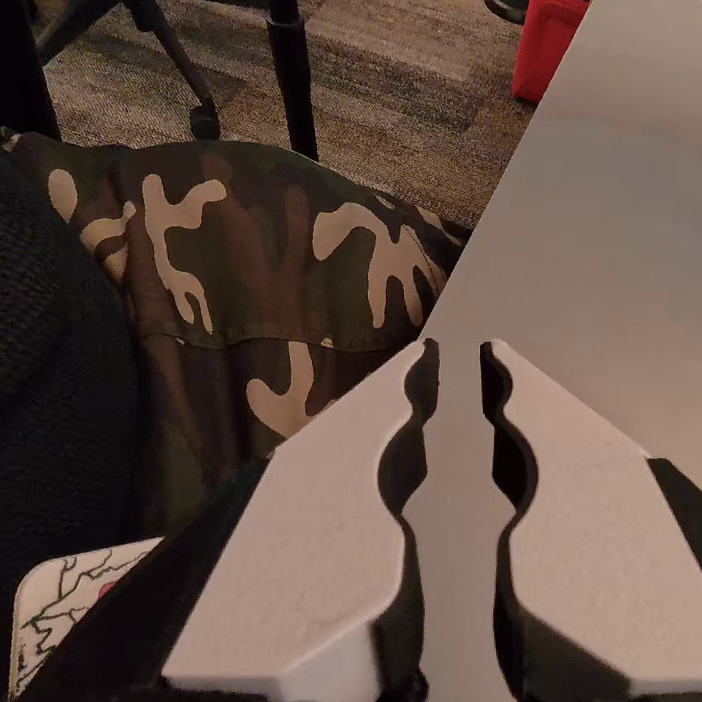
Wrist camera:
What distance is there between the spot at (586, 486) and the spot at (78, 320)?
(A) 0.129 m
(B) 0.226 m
B
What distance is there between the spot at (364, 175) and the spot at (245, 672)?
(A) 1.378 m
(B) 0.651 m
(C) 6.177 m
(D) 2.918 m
A
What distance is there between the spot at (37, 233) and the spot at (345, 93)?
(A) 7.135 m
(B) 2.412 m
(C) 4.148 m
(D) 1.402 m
D
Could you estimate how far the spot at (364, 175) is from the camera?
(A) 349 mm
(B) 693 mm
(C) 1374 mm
C
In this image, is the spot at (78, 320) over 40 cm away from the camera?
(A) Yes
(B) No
B
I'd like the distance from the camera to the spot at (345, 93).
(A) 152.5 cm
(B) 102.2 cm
A
